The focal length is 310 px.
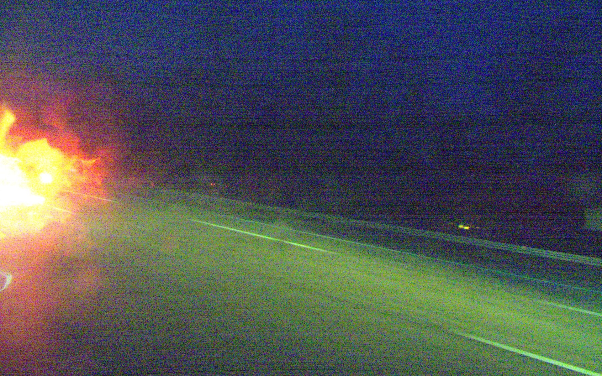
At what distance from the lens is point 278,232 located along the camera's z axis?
1302 centimetres

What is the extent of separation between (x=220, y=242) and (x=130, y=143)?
51672 millimetres

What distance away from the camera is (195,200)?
23.5 metres

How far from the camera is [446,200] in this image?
99.9ft

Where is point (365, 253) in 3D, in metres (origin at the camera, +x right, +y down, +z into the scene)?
(2.03, 1.78, 9.91)

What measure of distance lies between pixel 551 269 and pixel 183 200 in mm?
23408

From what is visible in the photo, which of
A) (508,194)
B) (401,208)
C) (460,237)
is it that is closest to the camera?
(460,237)

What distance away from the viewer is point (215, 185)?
42010 millimetres

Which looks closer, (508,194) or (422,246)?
(422,246)

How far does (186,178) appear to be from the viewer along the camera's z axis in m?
41.0

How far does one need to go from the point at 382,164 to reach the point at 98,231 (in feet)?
89.8

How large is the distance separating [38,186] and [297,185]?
3645 centimetres

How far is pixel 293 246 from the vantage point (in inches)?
394

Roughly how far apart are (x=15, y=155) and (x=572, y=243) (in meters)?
38.3

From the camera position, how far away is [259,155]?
47088 mm

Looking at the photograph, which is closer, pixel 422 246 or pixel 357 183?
pixel 422 246

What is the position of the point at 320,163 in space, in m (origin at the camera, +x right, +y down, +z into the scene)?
(1.76, -3.02, 29.18)

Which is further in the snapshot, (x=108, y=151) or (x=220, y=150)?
(x=108, y=151)

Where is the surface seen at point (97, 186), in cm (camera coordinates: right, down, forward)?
(-2077, -100, 3133)

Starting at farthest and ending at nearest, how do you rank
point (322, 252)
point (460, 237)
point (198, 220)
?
point (460, 237) > point (198, 220) > point (322, 252)

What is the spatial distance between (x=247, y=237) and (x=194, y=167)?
3289cm

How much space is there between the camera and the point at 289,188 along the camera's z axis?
125ft

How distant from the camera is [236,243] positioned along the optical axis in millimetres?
9072
